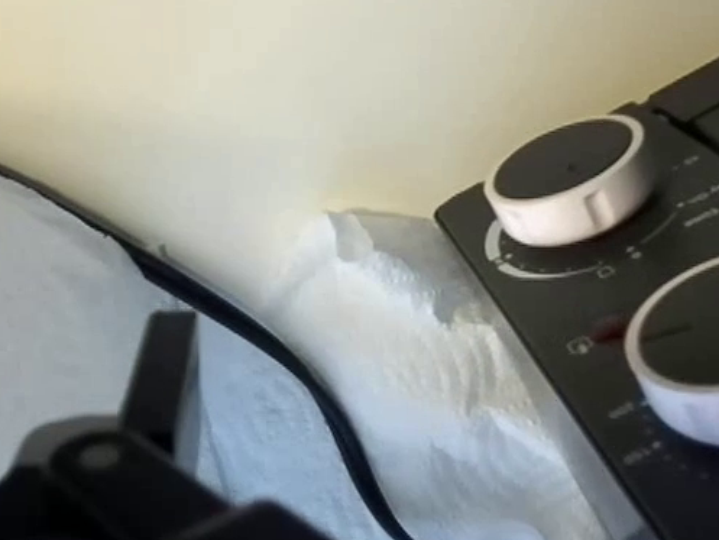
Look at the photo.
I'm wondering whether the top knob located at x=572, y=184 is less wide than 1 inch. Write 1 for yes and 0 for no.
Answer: 0
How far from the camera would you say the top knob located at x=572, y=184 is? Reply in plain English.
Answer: The top knob located at x=572, y=184 lies at roughly 0.254 metres from the camera.
